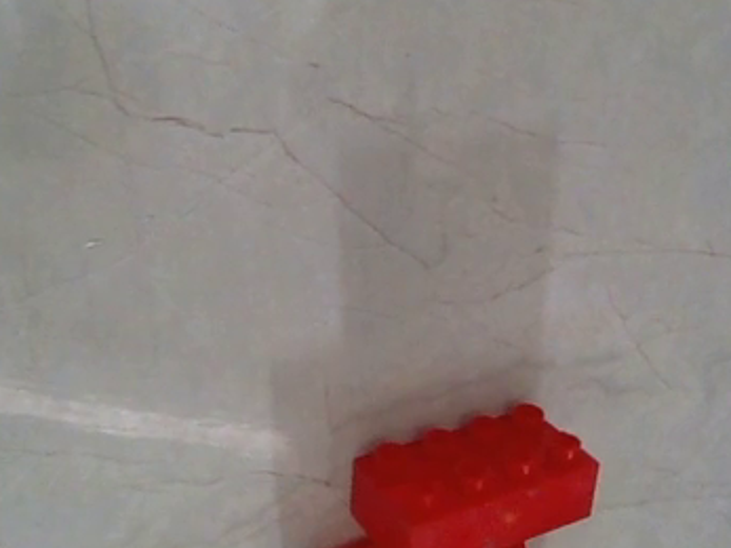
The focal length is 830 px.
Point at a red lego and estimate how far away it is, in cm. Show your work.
Position in the image: (466, 492)
Edge pixels: (364, 526), (581, 444)
Size in pixels = sqrt((581 - 364)^2 + (526 - 444)^2) = 232 px
Actual size: about 6.5 cm
Depth = focal length * actual size / size in pixels = 830 * 6.5 / 232 = 23.3 cm
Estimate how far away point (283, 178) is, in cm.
19.2
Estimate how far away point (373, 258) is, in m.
0.212
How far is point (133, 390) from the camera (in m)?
0.193
